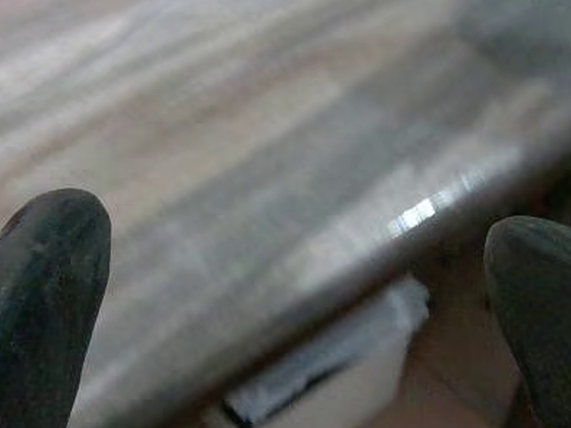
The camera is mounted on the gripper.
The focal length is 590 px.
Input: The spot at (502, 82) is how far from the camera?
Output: That's 10.8 inches.
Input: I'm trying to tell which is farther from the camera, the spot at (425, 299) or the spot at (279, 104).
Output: The farther one is the spot at (425, 299).
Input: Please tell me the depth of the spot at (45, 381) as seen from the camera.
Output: I'd estimate 2.9 inches.
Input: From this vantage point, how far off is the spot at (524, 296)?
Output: The camera is 3.6 inches from the spot at (524, 296).
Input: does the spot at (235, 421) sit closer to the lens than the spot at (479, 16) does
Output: no
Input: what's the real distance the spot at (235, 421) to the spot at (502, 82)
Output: 21.3 inches or so.
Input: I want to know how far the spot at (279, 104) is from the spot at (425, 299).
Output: About 22.2 inches apart.
